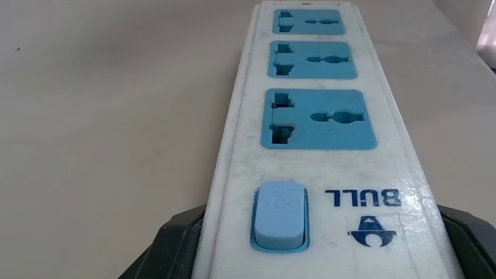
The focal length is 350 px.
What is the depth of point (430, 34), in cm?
24.1
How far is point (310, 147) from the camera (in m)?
0.099
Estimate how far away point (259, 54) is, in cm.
14.4
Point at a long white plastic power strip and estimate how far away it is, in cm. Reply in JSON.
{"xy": [372, 276], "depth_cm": 7.1}
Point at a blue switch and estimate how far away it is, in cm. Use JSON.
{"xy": [279, 219], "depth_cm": 7.6}
